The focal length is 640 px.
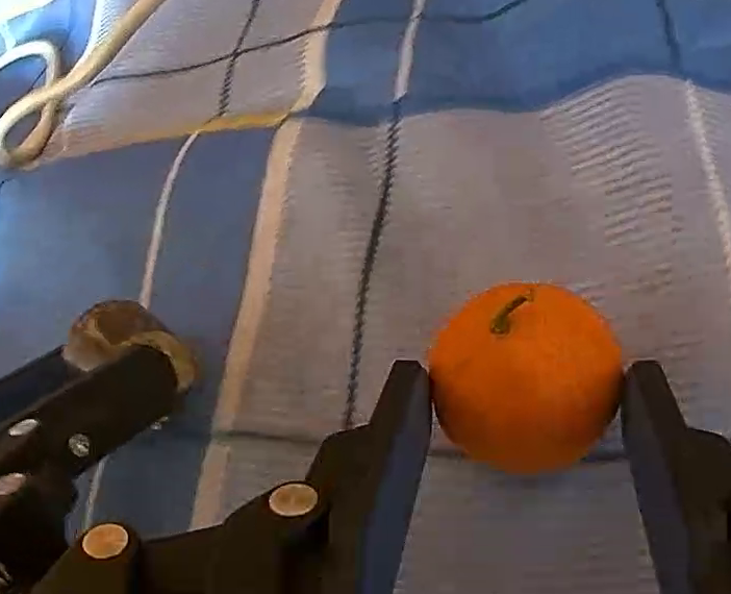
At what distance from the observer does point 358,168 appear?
0.19 meters

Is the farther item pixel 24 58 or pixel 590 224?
pixel 24 58

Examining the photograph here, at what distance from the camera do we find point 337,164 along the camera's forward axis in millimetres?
196

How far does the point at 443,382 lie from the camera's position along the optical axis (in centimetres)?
12.0

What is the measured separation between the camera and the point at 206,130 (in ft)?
0.73

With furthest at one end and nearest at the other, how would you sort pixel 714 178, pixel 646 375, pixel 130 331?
pixel 130 331 > pixel 714 178 > pixel 646 375

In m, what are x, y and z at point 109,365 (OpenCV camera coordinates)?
(-0.063, 0.018, 0.149)

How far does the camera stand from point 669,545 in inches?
3.00

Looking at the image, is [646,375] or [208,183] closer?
[646,375]

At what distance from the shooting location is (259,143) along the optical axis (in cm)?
21.0

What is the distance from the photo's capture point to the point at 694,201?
5.64 inches

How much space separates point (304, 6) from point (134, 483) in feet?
0.63

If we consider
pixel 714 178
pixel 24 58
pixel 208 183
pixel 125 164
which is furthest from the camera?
pixel 24 58

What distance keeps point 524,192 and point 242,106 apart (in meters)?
0.12

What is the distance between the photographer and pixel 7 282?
23.3 centimetres

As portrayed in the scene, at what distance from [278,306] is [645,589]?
0.12 metres

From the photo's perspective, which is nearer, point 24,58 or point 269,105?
point 269,105

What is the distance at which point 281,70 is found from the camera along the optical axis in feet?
0.76

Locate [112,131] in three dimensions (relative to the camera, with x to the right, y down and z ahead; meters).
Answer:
(-0.110, -0.064, 0.251)

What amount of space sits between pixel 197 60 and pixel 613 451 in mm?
225

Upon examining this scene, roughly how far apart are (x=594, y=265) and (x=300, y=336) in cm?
7.9

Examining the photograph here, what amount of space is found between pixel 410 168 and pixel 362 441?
107 millimetres

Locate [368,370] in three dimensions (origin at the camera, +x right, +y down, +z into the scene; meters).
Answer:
(0.000, 0.018, 0.160)
